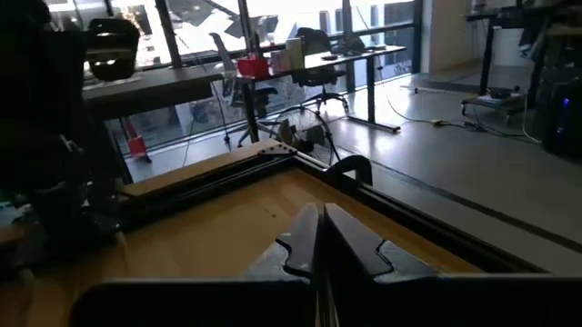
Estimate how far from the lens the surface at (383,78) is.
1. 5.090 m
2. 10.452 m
1
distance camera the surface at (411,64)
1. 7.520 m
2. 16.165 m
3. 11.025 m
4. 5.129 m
4
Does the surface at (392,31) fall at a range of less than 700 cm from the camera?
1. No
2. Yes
2
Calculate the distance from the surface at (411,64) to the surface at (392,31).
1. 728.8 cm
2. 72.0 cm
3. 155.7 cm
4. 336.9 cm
2
